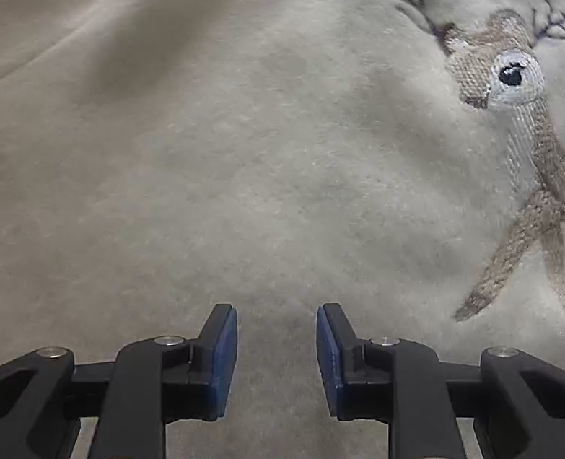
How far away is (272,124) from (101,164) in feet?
0.241

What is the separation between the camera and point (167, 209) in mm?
209

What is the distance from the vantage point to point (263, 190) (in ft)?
0.692

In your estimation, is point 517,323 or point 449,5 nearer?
point 517,323

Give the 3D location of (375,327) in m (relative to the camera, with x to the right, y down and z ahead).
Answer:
(0.034, 0.036, 0.193)

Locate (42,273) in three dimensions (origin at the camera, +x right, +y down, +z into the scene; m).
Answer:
(-0.096, 0.019, 0.201)

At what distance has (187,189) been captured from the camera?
0.694 ft

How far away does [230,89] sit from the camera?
0.744ft

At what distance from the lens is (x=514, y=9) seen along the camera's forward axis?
243 mm

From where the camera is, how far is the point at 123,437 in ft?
0.219

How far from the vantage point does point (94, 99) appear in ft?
0.731

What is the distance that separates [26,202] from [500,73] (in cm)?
21.8

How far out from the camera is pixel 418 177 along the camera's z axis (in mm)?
213

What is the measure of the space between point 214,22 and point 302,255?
0.394 feet

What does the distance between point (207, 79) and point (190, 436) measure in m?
0.148

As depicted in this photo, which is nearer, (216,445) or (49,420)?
(49,420)

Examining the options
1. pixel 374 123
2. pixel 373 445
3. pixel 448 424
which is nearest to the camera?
pixel 448 424

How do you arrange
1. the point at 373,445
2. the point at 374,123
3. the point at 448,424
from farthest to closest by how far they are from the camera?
1. the point at 374,123
2. the point at 373,445
3. the point at 448,424

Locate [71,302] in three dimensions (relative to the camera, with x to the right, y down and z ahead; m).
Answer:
(-0.082, 0.029, 0.197)

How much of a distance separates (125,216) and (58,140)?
0.159 ft

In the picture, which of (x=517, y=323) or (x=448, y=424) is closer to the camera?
(x=448, y=424)

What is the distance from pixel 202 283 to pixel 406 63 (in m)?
0.132

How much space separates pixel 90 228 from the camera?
0.206 m
